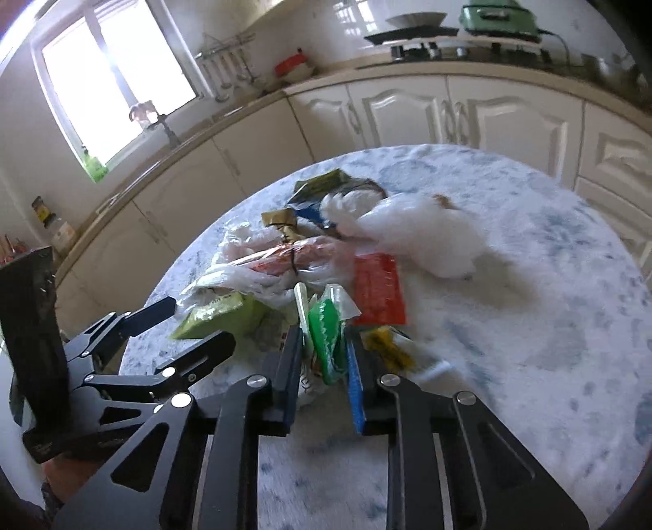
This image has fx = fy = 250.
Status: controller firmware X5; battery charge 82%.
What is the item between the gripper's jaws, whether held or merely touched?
A green and white wrapper.
depth from camera for the small yellow wrapper at pixel <387, 347>
Use cm. Answer in a sentence.
I'd estimate 13 cm.
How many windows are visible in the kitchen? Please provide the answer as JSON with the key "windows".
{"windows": 1}
Range to the flat red packet at pixel <378, 285>? Use cm. Answer in a sentence.
The camera is 16 cm from the flat red packet at pixel <378, 285>.
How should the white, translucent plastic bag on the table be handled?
Pinch a loose fold of the plastic gently and lift it slowly so that it does not tear.
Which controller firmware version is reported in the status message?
The reported controller firmware version is X5.
does the point at <302, 65> sit further than 60 cm away from the lens
Yes
